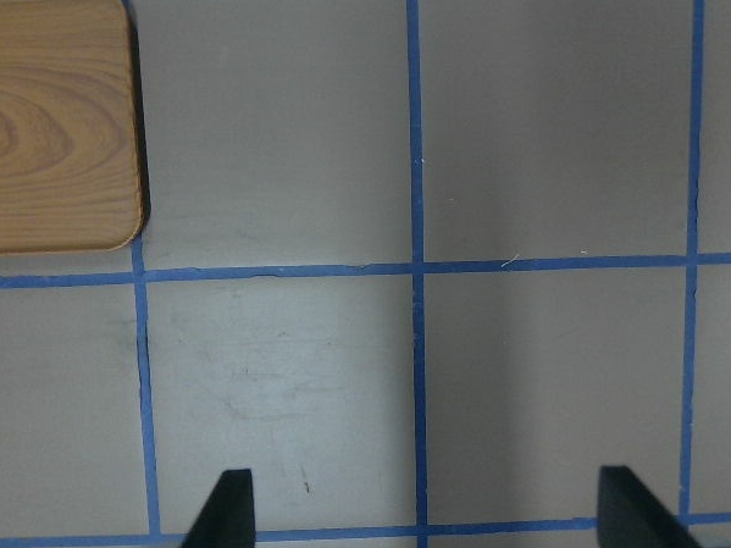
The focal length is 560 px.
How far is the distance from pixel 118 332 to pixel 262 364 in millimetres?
128

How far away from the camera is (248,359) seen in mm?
499

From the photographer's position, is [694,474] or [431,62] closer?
[431,62]

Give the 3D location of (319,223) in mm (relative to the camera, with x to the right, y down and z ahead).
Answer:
(-40, -43, 488)

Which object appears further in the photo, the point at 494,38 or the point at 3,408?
the point at 3,408

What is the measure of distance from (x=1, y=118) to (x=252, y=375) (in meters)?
0.301

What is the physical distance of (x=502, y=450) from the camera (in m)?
0.504

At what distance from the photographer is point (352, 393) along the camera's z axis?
0.501m

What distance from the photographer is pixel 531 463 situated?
0.505 meters

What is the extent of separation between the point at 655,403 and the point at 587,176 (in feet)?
0.698

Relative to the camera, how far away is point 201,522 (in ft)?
0.392

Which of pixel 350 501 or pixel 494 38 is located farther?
pixel 350 501

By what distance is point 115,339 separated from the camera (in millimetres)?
498

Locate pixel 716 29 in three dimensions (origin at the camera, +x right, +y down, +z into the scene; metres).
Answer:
(0.299, -0.208, 0.470)

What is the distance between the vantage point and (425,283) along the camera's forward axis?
49.2 centimetres

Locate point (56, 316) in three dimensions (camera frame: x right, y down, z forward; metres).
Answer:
(-0.268, 0.037, 0.496)

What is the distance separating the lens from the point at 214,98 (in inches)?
18.86

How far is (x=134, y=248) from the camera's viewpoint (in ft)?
1.609

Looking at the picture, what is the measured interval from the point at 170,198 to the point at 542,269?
32.7cm

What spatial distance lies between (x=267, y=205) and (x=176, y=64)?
0.457ft

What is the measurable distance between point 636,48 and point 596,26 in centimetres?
3.9
